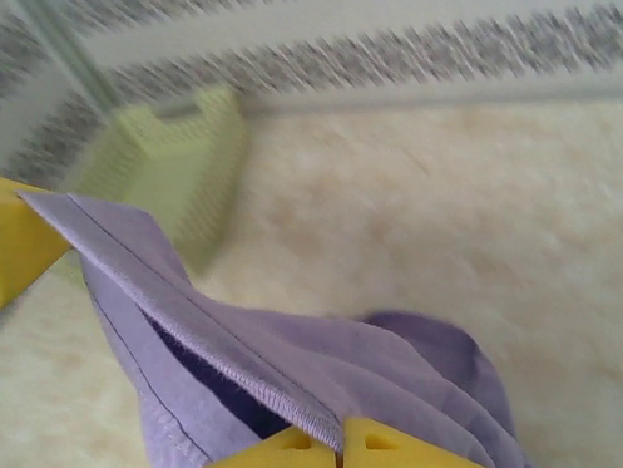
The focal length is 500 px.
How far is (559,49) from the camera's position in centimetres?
55.1

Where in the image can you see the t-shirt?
[346, 365]

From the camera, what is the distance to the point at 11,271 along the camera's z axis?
0.499ft

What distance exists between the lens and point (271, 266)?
1.868 feet

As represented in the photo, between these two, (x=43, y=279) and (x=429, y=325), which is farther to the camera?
(x=43, y=279)

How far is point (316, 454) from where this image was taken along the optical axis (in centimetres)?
7.4

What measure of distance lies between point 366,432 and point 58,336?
0.630 meters

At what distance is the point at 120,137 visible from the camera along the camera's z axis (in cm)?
77.6

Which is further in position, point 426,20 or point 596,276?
point 426,20

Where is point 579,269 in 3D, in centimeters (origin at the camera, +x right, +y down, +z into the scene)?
(24.5, 3.2, 43.7)

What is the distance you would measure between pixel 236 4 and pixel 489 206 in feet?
1.370

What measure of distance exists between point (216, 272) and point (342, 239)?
0.521 ft

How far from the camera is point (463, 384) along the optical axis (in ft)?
1.276

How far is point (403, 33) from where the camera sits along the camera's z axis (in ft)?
1.986

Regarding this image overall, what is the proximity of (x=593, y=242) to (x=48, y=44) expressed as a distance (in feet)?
2.647

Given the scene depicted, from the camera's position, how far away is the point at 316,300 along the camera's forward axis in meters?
0.516

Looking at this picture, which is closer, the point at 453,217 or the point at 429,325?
the point at 429,325

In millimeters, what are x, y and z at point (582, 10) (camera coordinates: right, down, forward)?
(285, -234, 512)
